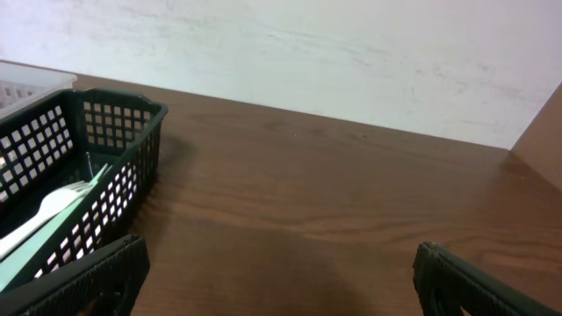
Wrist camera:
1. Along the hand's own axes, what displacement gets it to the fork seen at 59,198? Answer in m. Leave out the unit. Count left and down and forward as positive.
[+0.221, +0.085, +0.167]
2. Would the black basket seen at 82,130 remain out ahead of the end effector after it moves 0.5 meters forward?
No.
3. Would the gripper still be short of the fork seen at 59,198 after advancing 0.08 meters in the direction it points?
Yes.
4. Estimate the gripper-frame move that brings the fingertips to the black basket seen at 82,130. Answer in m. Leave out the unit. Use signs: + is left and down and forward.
[+0.246, +0.045, +0.261]
